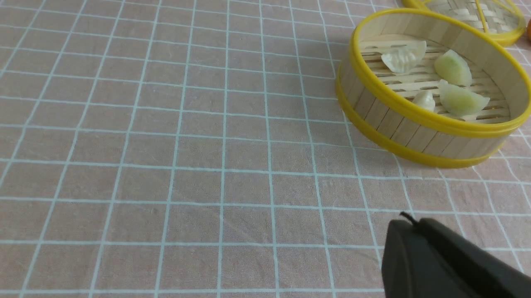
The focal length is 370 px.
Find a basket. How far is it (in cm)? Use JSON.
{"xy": [430, 138], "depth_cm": 38.6}
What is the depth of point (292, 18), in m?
0.558
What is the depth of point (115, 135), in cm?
37.6
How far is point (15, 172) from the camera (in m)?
0.336
